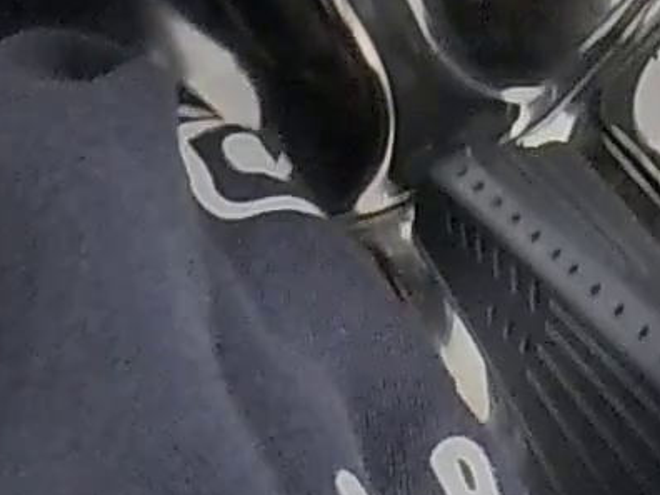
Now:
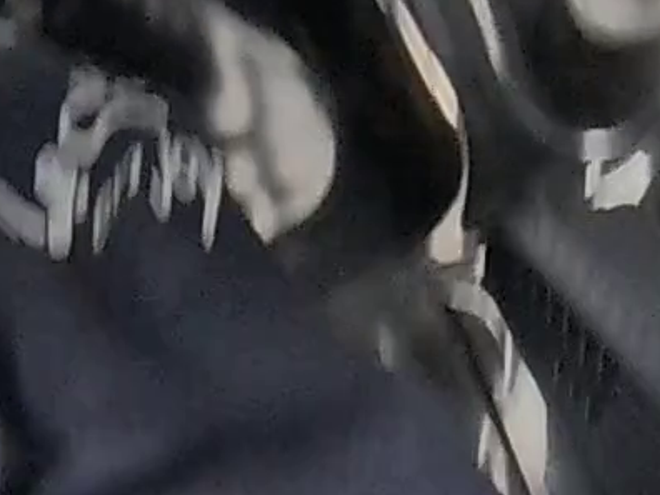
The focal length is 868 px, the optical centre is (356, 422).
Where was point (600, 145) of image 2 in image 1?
[526, 95]
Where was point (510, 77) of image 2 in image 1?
[433, 31]
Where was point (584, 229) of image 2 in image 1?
[512, 172]
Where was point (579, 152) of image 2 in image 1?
[504, 100]
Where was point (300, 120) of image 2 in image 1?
[226, 79]
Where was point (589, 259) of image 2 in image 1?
[519, 201]
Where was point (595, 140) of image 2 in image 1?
[521, 91]
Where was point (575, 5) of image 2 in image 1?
out of view
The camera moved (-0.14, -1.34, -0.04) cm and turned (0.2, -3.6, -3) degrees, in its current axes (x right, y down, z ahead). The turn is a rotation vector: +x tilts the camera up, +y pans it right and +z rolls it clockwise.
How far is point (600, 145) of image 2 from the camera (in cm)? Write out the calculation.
Same point in image 1: (526, 95)
Lens distortion: too large to triangulate
Depth by eye ≈ 30.5 cm
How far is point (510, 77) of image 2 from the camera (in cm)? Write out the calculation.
Same point in image 1: (433, 31)
Lens distortion: too large to triangulate
Depth by eye ≈ 28.0 cm
